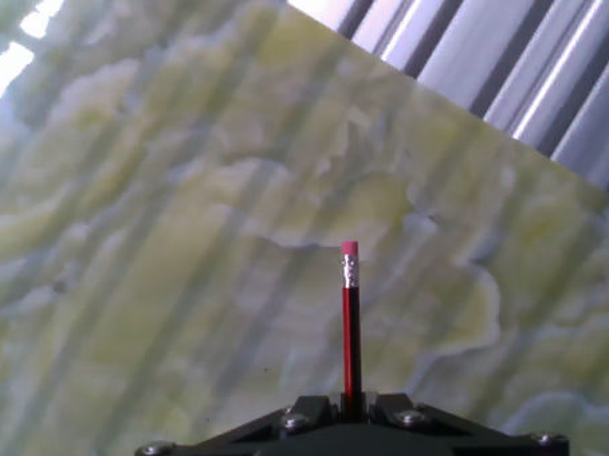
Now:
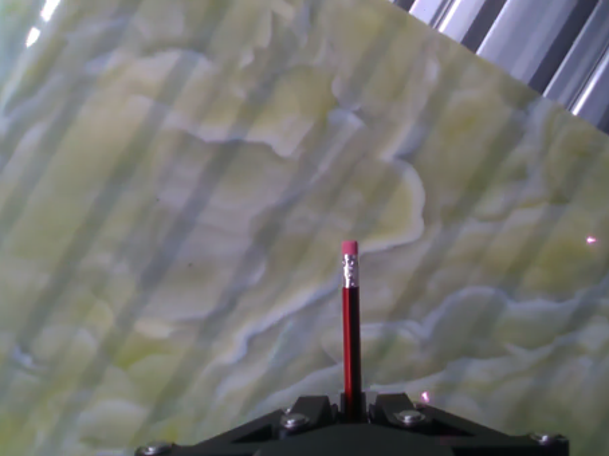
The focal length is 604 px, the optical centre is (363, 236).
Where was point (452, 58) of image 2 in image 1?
[528, 164]
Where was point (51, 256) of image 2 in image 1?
[129, 362]
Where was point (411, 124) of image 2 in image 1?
[486, 228]
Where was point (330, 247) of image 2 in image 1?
[405, 351]
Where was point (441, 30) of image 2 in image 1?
[516, 136]
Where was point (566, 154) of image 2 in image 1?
out of view
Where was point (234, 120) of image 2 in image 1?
[310, 225]
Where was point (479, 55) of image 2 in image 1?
[554, 161]
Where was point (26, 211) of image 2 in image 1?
[104, 317]
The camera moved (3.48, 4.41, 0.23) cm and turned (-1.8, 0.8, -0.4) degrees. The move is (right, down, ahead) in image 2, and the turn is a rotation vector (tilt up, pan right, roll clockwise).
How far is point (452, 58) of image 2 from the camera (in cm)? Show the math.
Match in image 1: (528, 164)
Lens distortion: small
Without the rotation = (528, 164) rotated by (1.8, -0.8, 0.4) degrees = (520, 146)
Shift in y = 146 - 58 = 88 px
Pixels from centre = 146 - 236 = -90 px
Depth = (focal length · move down - pixels from centre · move ahead) / shift = (604 · 4.41 - (-90) · 0.23) / 88 = (2663.64 - (-20.7)) / 88 = 2684.34 / 88 = 30.5 cm
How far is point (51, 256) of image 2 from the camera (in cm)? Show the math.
Match in image 1: (129, 362)
Lens distortion: small
Without the rotation = (129, 362) rotated by (1.8, -0.8, 0.4) degrees = (120, 341)
Shift in y = 341 - 256 = 85 px
Pixels from centre = 341 - 236 = 105 px
Depth = (focal length · move down - pixels from centre · move ahead) / shift = (604 · 4.41 - 105 · 0.23) / 85 = (2663.64 - 24.15) / 85 = 2639.49 / 85 = 31.1 cm
